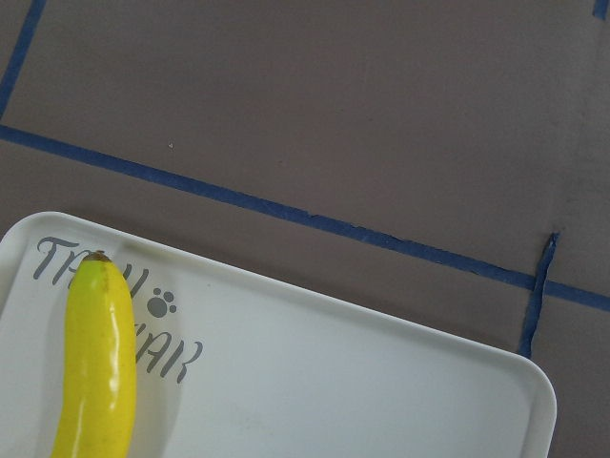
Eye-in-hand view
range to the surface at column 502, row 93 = 32.1 cm
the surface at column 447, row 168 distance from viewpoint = 31.5 cm
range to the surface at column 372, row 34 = 32.5 cm
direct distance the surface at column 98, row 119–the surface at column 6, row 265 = 11.7 cm
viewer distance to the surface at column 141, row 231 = 30.8 cm
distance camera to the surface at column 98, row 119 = 31.6 cm
